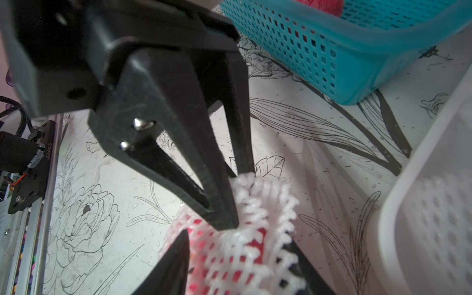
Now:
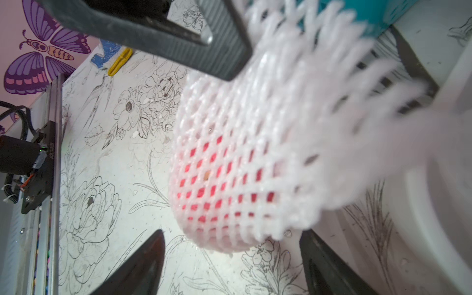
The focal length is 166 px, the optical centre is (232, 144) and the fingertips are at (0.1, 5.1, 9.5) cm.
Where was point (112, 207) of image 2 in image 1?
[110, 218]
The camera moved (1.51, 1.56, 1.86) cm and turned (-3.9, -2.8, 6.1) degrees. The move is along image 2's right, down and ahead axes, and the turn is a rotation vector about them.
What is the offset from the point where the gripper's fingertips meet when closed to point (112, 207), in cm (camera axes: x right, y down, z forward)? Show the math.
Same point in image 1: (110, 218)
Lens distortion: small, but non-square pixels can throw off triangulation
Estimated depth ≈ 22.5 cm
Right of the camera ≈ -16.2 cm
Down from the camera ≈ 7.9 cm
From the fingertips = (right, down, depth) − fingertips = (-16.2, 7.9, 22.5) − (0.1, 5.1, 9.5) = (-16.3, 2.8, 13.0) cm
Is that point where the fingertips would close? no
